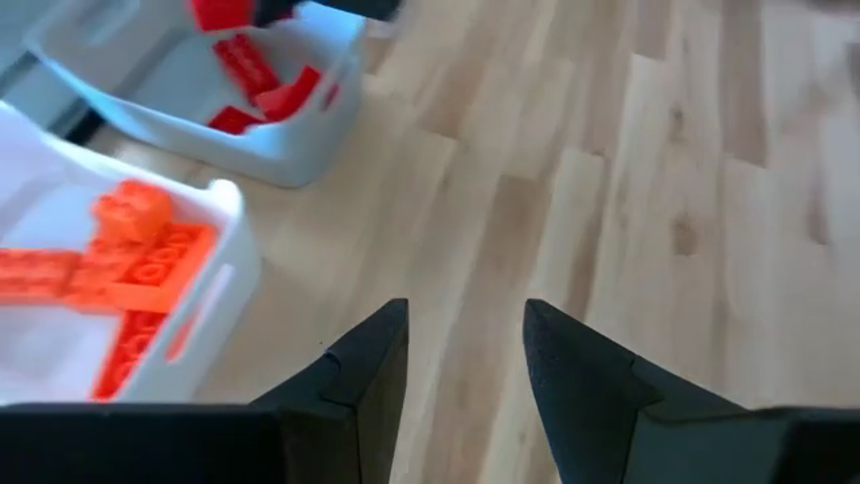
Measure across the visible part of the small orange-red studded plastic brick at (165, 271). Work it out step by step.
Physical span: about 6.7 cm
Edge pixels: (128, 310), (210, 226)
Apparent span = sqrt((210 - 128)^2 + (310 - 226)^2) = 117 px
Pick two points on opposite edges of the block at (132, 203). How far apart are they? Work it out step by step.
Physical span: about 3.8 cm
Edge pixels: (129, 240), (135, 181)
Apparent span = sqrt((135 - 129)^2 + (240 - 181)^2) = 59 px
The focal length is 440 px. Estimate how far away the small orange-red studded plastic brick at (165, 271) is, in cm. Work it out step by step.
Distance = focal length * physical span / apparent span = 440 * 6.7 / 117 = 25.2 cm
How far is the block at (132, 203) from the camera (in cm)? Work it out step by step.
Distance = focal length * physical span / apparent span = 440 * 3.8 / 59 = 28.3 cm
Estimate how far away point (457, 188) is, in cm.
34.3
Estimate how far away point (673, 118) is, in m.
0.391
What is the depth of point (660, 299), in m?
0.312
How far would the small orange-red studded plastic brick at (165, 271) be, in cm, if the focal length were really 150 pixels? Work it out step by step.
Distance = focal length * physical span / apparent span = 150 * 6.7 / 117 = 8.6 cm
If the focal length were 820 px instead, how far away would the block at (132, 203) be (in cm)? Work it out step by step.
Distance = focal length * physical span / apparent span = 820 * 3.8 / 59 = 52.8 cm
